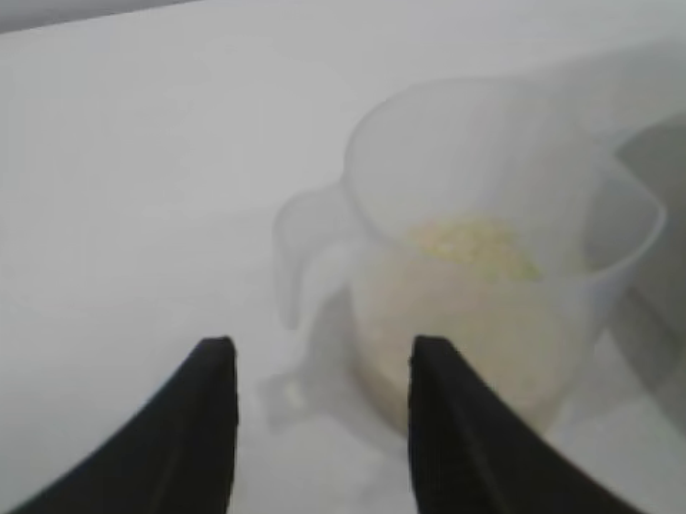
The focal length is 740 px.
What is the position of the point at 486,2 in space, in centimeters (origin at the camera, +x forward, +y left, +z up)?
(38.2, -7.5, 13.3)

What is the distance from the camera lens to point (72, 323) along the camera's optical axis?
0.745ft

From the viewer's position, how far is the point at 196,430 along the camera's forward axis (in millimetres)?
91

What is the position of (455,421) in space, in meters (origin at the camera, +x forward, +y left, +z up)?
(0.094, -0.014, -0.021)

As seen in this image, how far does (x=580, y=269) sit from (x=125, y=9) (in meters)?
0.27

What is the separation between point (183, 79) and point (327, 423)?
0.18 metres

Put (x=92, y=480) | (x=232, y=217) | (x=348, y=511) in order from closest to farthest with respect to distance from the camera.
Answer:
1. (x=92, y=480)
2. (x=348, y=511)
3. (x=232, y=217)

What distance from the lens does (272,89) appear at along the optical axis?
1.051 feet

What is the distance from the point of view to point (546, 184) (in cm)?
27.8

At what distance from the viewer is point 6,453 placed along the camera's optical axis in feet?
0.65

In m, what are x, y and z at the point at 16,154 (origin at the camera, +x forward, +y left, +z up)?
(0.284, 0.127, 0.040)

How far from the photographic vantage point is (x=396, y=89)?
322 mm

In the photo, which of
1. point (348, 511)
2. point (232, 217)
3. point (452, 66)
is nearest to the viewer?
point (348, 511)

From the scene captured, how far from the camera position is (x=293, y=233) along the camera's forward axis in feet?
0.84

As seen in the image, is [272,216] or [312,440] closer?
[312,440]

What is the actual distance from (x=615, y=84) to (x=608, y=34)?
46 millimetres

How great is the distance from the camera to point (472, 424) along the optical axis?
0.09m

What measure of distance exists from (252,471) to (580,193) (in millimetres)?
158

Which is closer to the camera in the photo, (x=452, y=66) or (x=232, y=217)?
(x=232, y=217)

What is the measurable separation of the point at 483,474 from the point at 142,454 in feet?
0.12

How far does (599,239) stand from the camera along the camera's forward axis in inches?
10.12

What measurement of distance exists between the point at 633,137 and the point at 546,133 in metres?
0.03

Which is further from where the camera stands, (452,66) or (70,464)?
(452,66)
